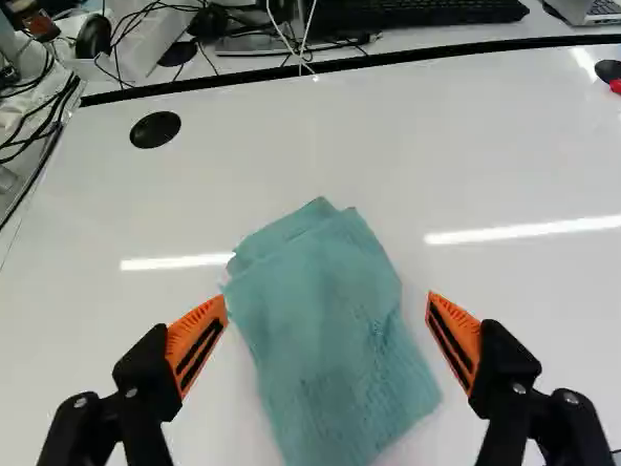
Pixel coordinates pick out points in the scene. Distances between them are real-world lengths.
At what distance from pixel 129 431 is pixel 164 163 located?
1.343ft

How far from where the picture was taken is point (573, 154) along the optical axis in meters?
0.337

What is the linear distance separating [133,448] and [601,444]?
16.2 centimetres

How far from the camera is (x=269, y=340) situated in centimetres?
25.1

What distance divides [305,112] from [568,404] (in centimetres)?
45.9

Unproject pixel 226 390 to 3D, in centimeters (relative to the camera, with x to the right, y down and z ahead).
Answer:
(-8.3, 15.6, 24.4)

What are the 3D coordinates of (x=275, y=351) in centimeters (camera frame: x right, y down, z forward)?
(-3.5, 11.8, 24.6)

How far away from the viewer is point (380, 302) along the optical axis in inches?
10.17

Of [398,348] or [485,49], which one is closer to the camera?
[398,348]

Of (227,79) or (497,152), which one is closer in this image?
(497,152)

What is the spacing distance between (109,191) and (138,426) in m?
0.405

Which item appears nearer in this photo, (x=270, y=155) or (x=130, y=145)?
(x=270, y=155)

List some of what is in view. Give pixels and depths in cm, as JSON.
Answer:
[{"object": "towel", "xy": [326, 350], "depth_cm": 24.0}]

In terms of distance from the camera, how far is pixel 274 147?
1.341 feet

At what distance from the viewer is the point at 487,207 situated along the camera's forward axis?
31.4 cm

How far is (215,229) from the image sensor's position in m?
0.343

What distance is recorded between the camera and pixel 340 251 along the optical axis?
0.286 meters

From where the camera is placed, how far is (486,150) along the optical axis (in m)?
0.358
